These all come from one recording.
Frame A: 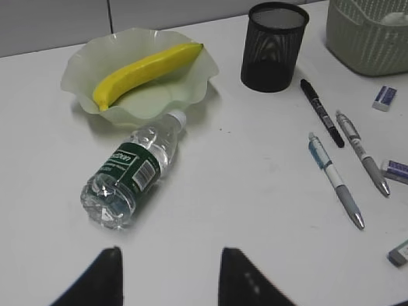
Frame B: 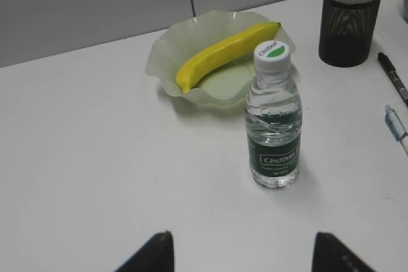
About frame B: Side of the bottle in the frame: right.
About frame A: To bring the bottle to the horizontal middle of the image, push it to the right.
